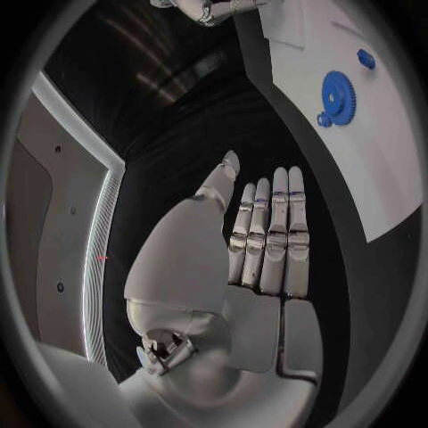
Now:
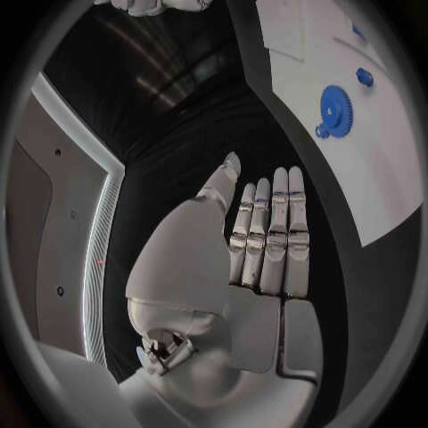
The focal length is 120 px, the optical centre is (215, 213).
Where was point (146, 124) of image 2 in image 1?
[146, 120]
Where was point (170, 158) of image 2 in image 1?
[170, 154]
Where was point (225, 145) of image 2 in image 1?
[225, 141]
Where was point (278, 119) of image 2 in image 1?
[279, 112]
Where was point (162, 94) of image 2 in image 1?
[162, 90]
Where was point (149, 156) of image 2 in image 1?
[149, 152]
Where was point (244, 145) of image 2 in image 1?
[245, 141]
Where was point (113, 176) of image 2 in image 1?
[113, 173]
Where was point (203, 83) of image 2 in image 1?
[204, 78]
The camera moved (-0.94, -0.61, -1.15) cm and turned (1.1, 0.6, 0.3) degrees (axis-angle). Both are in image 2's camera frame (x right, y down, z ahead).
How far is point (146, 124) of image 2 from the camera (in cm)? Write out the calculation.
Same point in image 1: (146, 120)
Lens distortion: too large to triangulate
Depth ≈ 116.7 cm
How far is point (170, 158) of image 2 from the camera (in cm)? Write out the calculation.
Same point in image 1: (170, 154)
Lens distortion: too large to triangulate
Depth ≈ 114.0 cm
